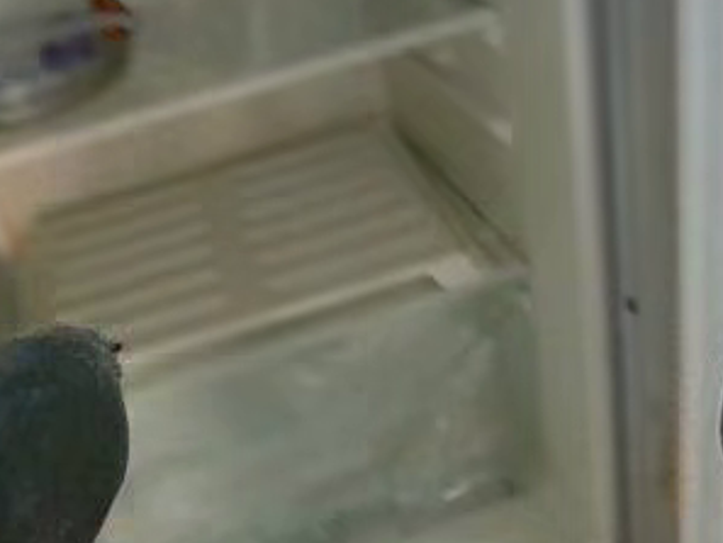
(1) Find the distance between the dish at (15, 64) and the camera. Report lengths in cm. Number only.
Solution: 52.7
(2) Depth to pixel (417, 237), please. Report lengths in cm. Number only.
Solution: 65.5
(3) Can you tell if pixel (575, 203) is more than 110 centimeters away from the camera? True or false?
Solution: False
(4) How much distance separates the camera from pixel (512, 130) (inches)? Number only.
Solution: 24.9
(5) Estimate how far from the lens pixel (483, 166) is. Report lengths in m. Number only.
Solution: 0.678
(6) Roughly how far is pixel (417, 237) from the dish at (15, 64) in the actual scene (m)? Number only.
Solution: 0.268
